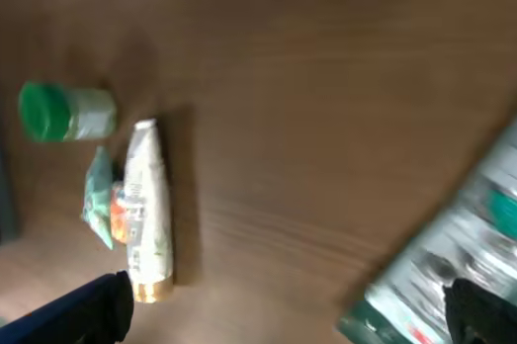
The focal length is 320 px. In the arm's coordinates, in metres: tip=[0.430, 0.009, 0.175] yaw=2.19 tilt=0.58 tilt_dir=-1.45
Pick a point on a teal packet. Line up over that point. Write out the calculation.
Teal packet: pixel (99, 179)
Where the gripper would land: (398, 188)
Offset right in the image: about -0.356 m
Offset up in the image: about -0.022 m, after correcting for the viewing angle (in raw pixels, the point is above the landing spot)
Image right, in the arm's axes = (cos(yaw), sin(yaw)) = (cos(2.19), sin(2.19)) = (-0.580, 0.814)
Image up, in the arm's axes = (-sin(yaw), cos(yaw)) = (-0.814, -0.580)
Move = offset right * image right + offset up * image up = -0.356 * (-0.580, 0.814) + (-0.022) * (-0.814, -0.580) = (0.224, -0.277) m
Target = tip + move = (0.430, 0.009) + (0.224, -0.277) = (0.654, -0.268) m
Length of the move = sqrt(0.224^2 + (-0.277)^2) = 0.356 m
Lined up before moving (within 0.02 m)? 0.356 >= 0.02, so no
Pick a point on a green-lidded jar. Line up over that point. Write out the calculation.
Green-lidded jar: pixel (68, 114)
Where the gripper would land: (398, 188)
Offset right in the image: about -0.355 m
Offset up in the image: about 0.059 m
Image right, in the arm's axes = (cos(yaw), sin(yaw)) = (cos(2.19), sin(2.19)) = (-0.580, 0.814)
Image up, in the arm's axes = (-sin(yaw), cos(yaw)) = (-0.814, -0.580)
Move = offset right * image right + offset up * image up = -0.355 * (-0.580, 0.814) + 0.059 * (-0.814, -0.580) = (0.158, -0.323) m
Target = tip + move = (0.430, 0.009) + (0.158, -0.323) = (0.588, -0.314) m
Length of the move = sqrt(0.158^2 + (-0.323)^2) = 0.360 m
Lined up before moving (within 0.02 m)? 0.360 >= 0.02, so no
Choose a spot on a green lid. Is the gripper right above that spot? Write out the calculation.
Green lid: pixel (43, 108)
Where the gripper would land: (398, 188)
Offset right in the image: about -0.365 m
Offset up in the image: about 0.065 m
Image right, in the arm's axes = (cos(yaw), sin(yaw)) = (cos(2.19), sin(2.19)) = (-0.580, 0.814)
Image up, in the arm's axes = (-sin(yaw), cos(yaw)) = (-0.814, -0.580)
Move = offset right * image right + offset up * image up = -0.365 * (-0.580, 0.814) + 0.065 * (-0.814, -0.580) = (0.159, -0.335) m
Target = tip + move = (0.430, 0.009) + (0.159, -0.335) = (0.589, -0.326) m
Length of the move = sqrt(0.159^2 + (-0.335)^2) = 0.371 m
Lined up (within 0.02 m)? 0.371 >= 0.02, so no
